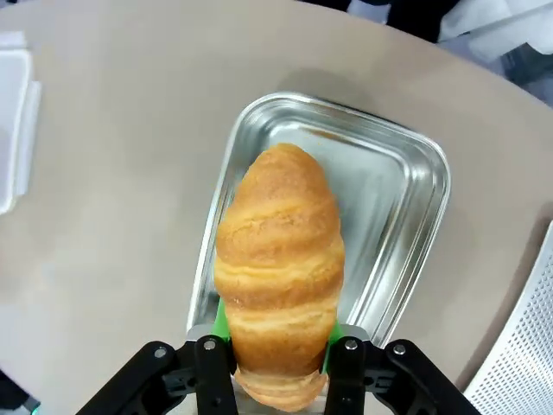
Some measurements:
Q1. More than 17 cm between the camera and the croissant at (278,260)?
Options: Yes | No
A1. No

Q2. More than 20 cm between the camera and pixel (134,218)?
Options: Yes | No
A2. Yes

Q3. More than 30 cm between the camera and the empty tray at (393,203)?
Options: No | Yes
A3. No

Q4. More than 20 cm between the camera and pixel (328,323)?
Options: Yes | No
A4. No

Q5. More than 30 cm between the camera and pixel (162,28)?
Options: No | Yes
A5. No

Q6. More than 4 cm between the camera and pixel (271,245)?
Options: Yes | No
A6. Yes

